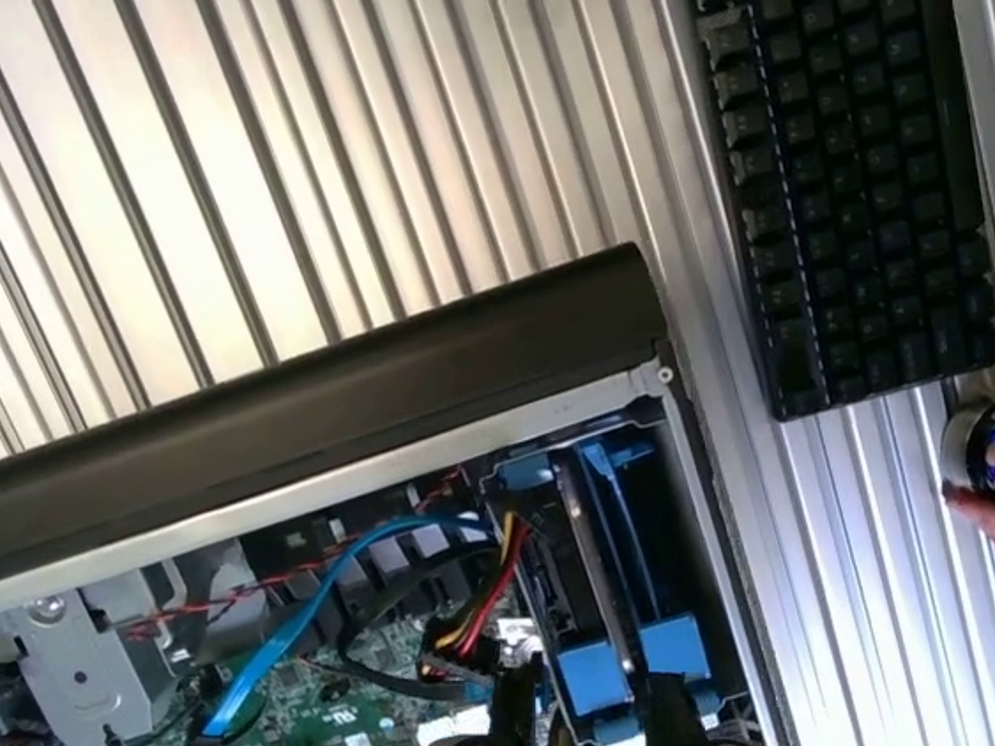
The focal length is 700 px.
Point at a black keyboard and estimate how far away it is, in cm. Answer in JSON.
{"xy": [854, 197], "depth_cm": 34.8}
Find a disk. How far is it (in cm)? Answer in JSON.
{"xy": [605, 582], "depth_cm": 25.8}
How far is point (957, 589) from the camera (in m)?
0.42
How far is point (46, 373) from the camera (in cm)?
39.4
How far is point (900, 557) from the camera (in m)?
0.42
